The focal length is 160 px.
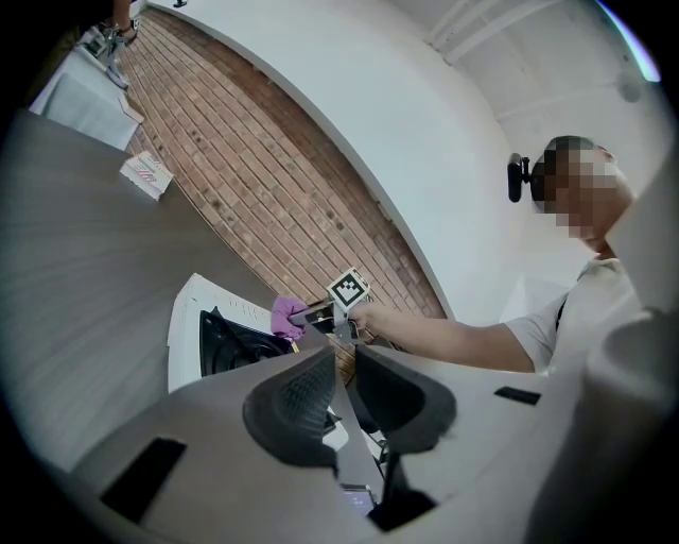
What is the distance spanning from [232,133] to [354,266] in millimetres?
903

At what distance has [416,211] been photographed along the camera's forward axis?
2.329 ft

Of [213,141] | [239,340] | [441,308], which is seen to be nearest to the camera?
[239,340]

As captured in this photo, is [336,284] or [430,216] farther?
[430,216]

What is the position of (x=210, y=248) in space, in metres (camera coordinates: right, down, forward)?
(-0.479, -0.072, 0.488)

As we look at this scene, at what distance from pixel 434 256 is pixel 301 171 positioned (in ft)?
2.602

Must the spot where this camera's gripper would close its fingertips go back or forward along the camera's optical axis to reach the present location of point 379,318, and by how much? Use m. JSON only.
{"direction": "forward", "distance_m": 0.234}

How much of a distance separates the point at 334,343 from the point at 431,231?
0.816 m

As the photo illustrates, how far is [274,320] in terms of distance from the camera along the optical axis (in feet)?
1.136

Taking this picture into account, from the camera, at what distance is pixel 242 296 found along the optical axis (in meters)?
0.471

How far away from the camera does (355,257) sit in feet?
2.686

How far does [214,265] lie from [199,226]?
21.8 cm

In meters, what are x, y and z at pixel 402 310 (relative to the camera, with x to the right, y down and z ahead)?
(0.391, 0.278, 0.976)

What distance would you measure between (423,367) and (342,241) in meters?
0.736

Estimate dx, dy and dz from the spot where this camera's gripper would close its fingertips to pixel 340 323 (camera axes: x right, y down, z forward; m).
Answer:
(-0.012, 0.066, 0.221)

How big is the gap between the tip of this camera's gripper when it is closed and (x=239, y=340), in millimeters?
195

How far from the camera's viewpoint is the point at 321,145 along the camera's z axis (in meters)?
0.661

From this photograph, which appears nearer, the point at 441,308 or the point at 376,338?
the point at 376,338

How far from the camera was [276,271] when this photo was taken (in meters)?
0.720

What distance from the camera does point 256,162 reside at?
600mm

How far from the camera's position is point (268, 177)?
2.075ft

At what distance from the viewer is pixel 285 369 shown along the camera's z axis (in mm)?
70

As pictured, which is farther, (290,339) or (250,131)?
(250,131)

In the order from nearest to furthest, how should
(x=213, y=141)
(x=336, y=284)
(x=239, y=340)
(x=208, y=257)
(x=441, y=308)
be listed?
(x=239, y=340)
(x=336, y=284)
(x=208, y=257)
(x=213, y=141)
(x=441, y=308)

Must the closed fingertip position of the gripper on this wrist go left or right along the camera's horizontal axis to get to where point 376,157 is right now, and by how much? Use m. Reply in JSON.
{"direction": "right", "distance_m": 0.141}

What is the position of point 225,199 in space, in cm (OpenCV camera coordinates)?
(-52.1, -30.7, 59.5)

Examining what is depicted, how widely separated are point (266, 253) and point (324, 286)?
31.8 cm
